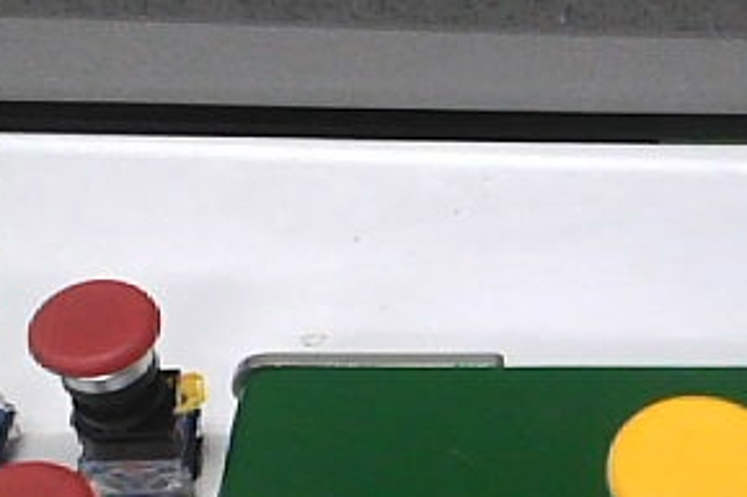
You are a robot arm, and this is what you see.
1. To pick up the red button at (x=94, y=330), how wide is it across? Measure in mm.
37
